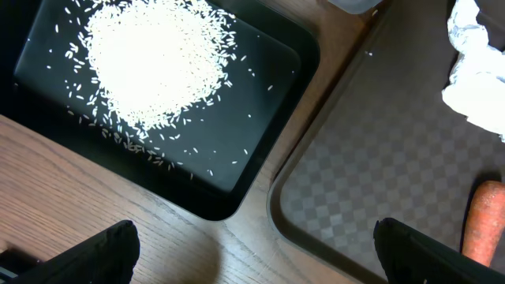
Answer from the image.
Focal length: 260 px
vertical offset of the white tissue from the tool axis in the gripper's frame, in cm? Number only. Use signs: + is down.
-0.7
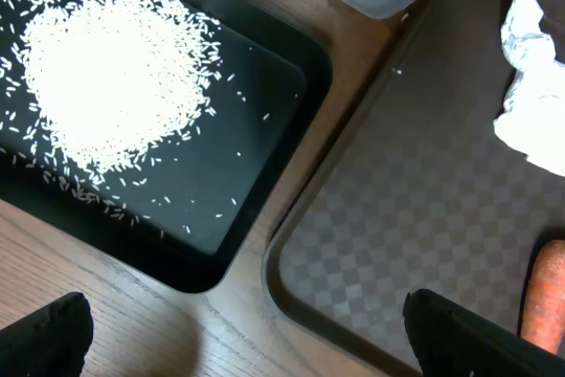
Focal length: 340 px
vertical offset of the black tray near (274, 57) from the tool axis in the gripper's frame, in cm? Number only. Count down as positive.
-5.0
